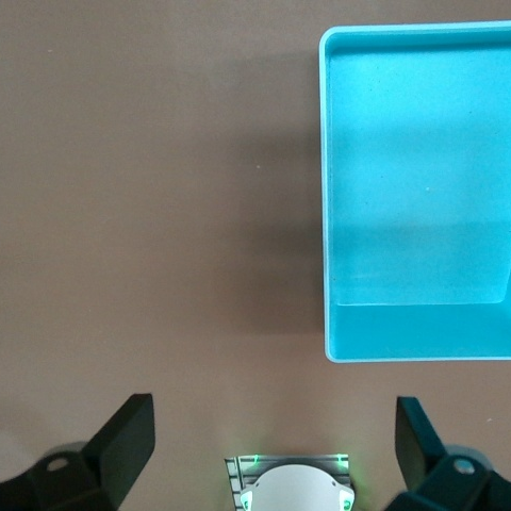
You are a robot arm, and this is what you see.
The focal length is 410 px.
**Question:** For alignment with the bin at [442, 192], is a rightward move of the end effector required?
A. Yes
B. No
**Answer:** A. Yes

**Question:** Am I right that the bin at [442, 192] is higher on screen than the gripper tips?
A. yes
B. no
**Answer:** A. yes

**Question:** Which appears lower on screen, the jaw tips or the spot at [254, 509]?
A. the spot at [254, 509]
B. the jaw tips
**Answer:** A. the spot at [254, 509]

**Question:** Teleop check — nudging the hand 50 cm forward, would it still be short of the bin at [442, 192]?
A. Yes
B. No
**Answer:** B. No

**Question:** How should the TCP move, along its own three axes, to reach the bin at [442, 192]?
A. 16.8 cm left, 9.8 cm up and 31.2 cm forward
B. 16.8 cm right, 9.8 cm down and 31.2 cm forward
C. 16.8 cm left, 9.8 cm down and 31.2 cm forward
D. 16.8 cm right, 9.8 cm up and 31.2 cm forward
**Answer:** D. 16.8 cm right, 9.8 cm up and 31.2 cm forward

